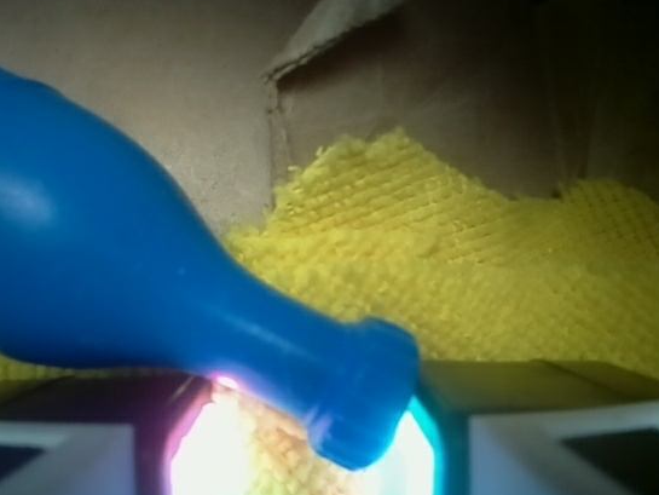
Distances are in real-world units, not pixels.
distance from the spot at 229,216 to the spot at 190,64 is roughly 29mm
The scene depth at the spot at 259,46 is 74mm.
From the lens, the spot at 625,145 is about 83mm away.
